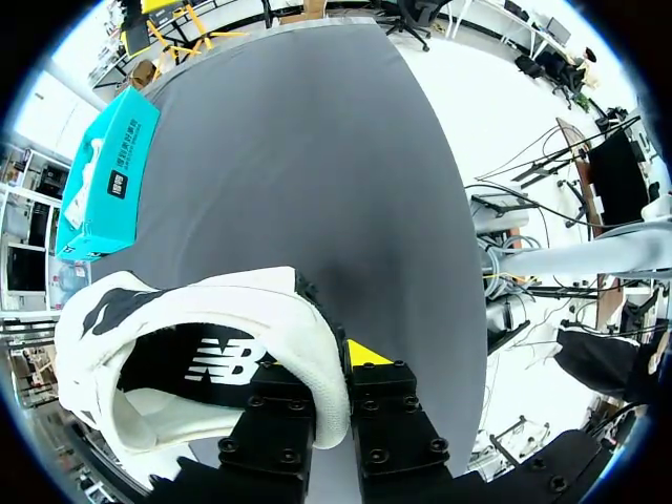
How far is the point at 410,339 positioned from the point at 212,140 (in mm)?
523

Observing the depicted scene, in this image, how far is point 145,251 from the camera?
34.7 cm

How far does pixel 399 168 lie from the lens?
33.8 cm

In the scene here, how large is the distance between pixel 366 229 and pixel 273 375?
0.915 ft

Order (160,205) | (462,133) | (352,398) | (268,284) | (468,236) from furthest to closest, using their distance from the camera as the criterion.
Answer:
(462,133), (160,205), (468,236), (268,284), (352,398)

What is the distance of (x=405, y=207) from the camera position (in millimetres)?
332

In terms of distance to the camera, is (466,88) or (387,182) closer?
(387,182)

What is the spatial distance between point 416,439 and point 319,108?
0.46 meters

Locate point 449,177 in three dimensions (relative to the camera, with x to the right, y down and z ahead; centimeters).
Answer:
(20.3, -13.9, 33.3)

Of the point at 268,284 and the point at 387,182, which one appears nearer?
the point at 268,284

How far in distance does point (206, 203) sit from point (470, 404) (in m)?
0.63

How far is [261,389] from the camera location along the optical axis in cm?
7.2

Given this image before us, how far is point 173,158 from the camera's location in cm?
36.3

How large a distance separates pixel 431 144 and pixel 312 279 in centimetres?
31.9

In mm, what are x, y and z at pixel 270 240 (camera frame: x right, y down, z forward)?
(-99, -26, 335)

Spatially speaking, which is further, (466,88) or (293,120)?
(466,88)

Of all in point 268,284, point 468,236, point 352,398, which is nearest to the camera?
point 352,398

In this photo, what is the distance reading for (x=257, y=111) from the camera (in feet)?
1.18

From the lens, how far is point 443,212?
329 mm

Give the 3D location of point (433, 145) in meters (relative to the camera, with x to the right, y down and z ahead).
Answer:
(0.181, -0.205, 0.340)

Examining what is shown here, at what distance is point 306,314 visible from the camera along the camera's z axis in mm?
90

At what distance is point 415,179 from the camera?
1.100 ft

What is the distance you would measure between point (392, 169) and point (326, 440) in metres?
0.36
